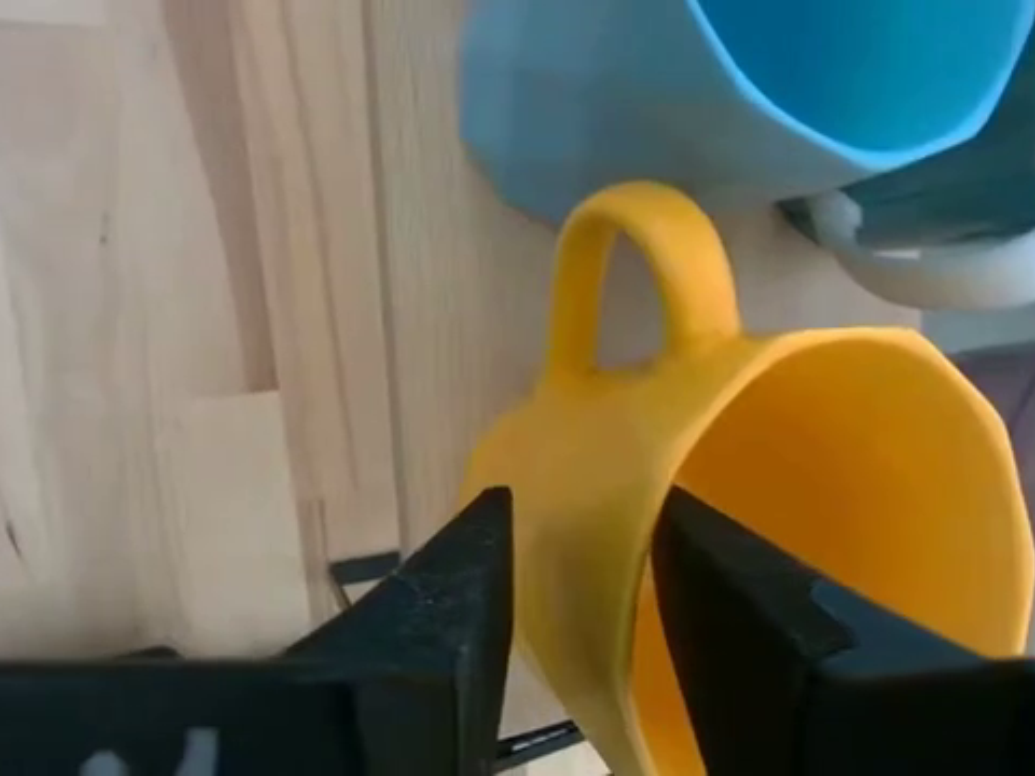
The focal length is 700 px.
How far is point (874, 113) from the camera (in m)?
0.133
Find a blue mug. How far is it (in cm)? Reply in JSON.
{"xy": [751, 100], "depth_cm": 11.0}
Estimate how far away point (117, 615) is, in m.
0.281
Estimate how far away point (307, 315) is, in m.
0.310
